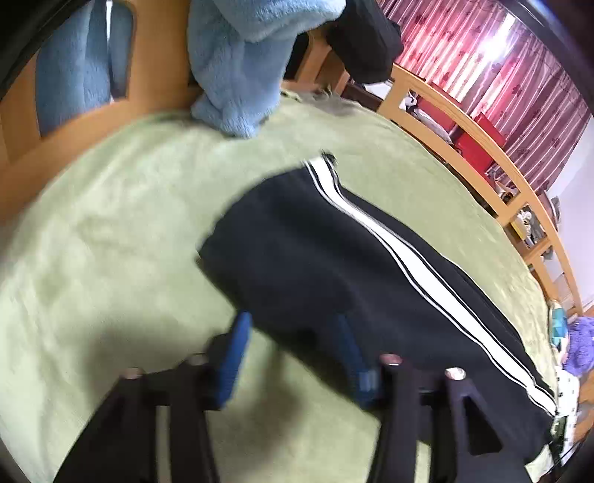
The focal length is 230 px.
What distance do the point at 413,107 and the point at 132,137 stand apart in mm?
1828

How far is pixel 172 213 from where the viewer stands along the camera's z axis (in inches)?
7.90

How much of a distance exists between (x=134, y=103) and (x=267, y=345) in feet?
1.21

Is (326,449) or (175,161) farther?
(175,161)

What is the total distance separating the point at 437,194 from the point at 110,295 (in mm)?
674

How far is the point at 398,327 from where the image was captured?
0.18 m

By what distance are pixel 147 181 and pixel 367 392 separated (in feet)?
0.88

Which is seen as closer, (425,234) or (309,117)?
(425,234)

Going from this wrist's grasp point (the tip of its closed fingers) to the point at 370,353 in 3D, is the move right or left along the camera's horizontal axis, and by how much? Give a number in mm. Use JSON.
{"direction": "right", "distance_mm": 33}

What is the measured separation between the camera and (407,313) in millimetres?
193

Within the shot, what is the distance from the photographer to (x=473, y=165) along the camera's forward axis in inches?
48.25

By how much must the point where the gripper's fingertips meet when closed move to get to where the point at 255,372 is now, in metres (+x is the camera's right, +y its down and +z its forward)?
(-0.027, 0.048, 0.021)

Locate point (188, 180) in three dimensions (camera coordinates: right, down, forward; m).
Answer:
(-0.119, -0.089, 0.231)

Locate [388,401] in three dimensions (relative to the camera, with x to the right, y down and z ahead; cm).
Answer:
(3.3, 4.9, 6.3)

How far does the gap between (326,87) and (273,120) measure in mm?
453

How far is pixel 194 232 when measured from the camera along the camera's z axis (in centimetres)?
19.9

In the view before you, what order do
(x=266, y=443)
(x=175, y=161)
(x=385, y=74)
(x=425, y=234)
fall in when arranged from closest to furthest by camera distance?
(x=266, y=443) < (x=175, y=161) < (x=425, y=234) < (x=385, y=74)

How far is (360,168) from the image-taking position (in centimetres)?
40.6

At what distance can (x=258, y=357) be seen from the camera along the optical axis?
6.25 inches

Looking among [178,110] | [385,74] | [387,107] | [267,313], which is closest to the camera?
[267,313]

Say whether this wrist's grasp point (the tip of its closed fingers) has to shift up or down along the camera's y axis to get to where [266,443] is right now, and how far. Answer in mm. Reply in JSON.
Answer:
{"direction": "down", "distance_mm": 94}

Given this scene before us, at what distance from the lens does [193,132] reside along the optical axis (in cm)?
27.9

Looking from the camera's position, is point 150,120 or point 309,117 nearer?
point 150,120

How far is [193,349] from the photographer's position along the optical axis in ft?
0.47

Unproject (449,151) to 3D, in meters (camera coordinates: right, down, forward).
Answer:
(0.579, -0.398, 0.637)

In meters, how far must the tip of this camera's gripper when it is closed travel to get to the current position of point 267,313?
0.05

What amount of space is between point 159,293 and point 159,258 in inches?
1.29
